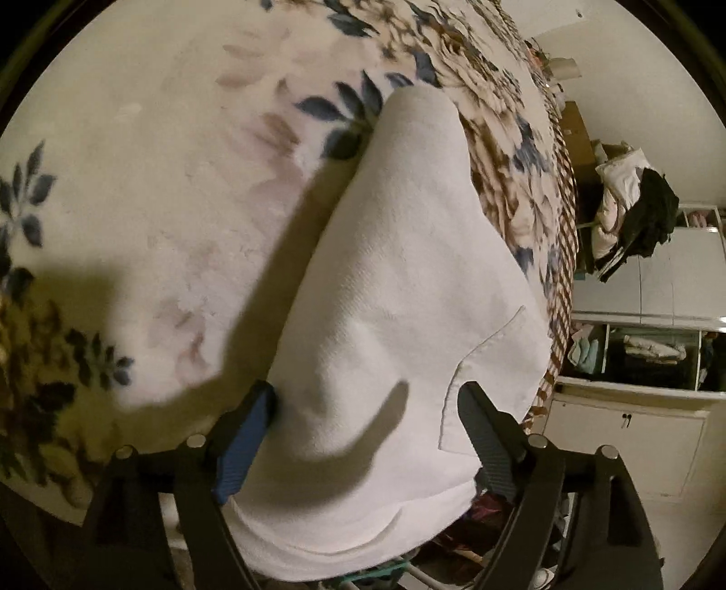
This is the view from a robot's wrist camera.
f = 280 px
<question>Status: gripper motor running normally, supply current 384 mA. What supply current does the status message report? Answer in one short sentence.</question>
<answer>The reported supply current is 384 mA.</answer>
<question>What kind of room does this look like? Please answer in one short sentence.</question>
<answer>It looks like a bedroom or another room in a home where clothes are stored.</answer>
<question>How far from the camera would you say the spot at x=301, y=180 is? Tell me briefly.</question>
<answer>Around 0.113 metres.</answer>
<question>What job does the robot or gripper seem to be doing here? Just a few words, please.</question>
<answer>Handling or folding laundry</answer>
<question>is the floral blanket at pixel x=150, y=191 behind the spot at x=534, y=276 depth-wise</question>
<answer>No.</answer>
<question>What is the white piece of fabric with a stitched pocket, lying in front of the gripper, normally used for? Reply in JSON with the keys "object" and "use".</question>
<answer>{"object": "white garment", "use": "being worn as clothing"}</answer>
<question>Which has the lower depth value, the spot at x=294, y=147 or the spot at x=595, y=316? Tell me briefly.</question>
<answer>The spot at x=294, y=147 is nearer the lens.</answer>
